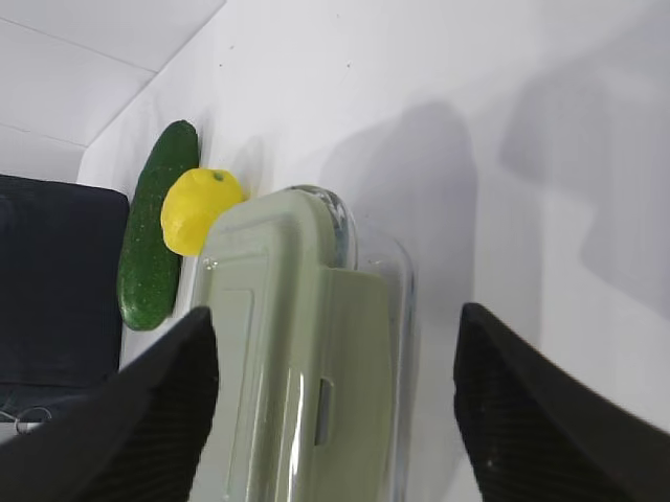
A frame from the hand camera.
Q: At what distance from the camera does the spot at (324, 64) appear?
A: 28.8 cm
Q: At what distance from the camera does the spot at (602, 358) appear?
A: 13.8 cm
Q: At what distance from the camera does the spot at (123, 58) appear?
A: 58.2 cm
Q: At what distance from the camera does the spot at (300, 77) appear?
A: 30.8 cm
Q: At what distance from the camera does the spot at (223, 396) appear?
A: 18.0 cm
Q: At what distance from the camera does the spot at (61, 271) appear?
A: 48.9 cm
